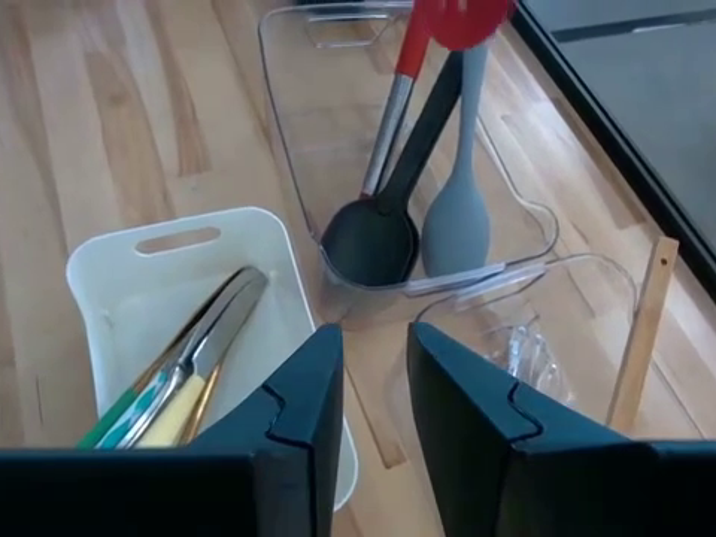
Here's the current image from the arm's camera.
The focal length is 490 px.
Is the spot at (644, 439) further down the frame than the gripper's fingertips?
Yes.
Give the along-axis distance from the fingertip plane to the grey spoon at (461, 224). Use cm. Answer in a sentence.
Along the gripper's pointing direction, the grey spoon at (461, 224) lies ahead of the fingertips by 28.5 cm.
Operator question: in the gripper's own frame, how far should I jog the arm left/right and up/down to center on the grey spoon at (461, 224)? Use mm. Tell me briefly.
It's 88 mm to the right and 52 mm down.
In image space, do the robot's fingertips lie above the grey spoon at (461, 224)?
No.
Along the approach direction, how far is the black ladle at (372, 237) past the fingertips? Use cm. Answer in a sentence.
Ignoring sideways offset, the black ladle at (372, 237) is ahead of the fingertips along the gripper's pointing direction by 27.0 cm.
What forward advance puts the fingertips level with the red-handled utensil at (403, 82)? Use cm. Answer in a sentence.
Along the tool axis, the red-handled utensil at (403, 82) sits beyond the tool tip by 33.7 cm.
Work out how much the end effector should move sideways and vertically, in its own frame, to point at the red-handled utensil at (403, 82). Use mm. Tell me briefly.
Go 43 mm to the right and 56 mm up.
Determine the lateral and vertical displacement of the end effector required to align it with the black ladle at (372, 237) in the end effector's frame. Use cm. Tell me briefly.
Go 1.5 cm to the right and 5.9 cm down.
